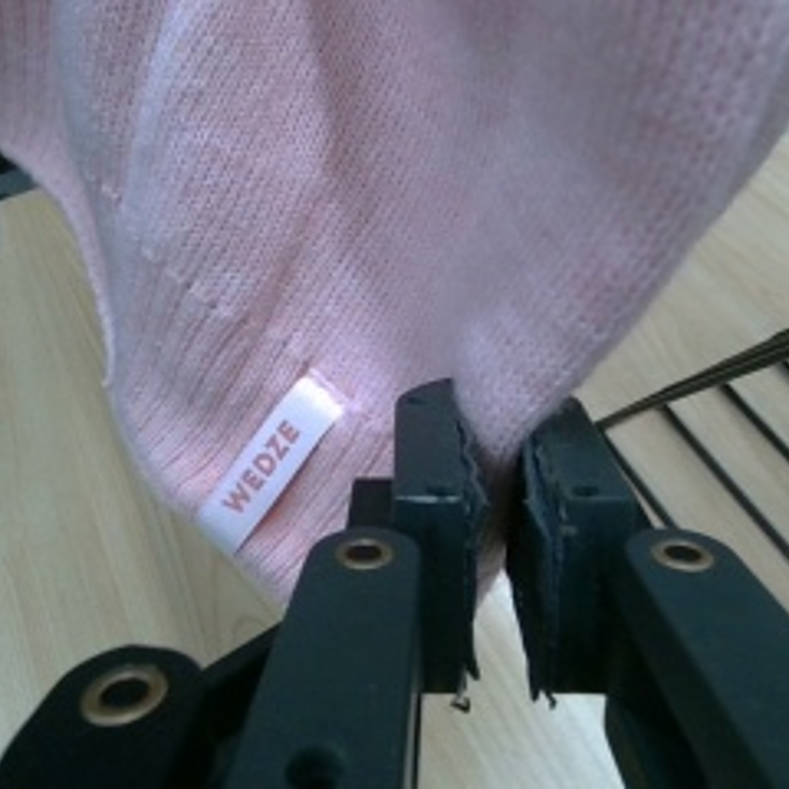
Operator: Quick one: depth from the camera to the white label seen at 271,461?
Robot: 0.152 m
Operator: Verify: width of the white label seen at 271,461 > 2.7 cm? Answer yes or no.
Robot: No
